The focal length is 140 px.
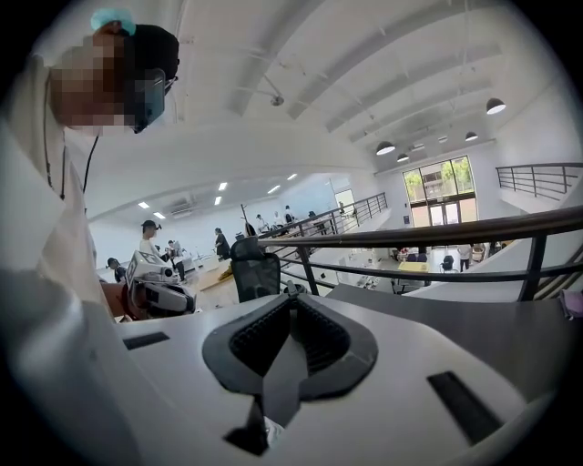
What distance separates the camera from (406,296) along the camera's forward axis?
1.468ft

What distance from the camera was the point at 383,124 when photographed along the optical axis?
3.194 meters

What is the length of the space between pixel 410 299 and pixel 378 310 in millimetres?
143

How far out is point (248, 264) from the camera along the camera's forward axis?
3.380 feet

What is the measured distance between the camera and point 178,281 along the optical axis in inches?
9.40

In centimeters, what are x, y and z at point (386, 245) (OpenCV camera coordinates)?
(42.6, 6.4, 54.5)

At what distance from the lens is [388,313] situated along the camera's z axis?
415 mm

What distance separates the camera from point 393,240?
51.5 cm

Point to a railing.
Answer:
(428, 239)

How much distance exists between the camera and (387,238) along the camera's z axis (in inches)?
21.13

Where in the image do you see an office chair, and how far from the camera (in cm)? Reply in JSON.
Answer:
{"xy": [255, 267], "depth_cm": 98.9}

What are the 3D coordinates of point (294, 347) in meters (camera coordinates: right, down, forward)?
(0.011, 0.426, 0.416)

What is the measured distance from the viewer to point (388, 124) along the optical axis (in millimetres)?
3153

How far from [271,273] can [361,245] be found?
0.603 m
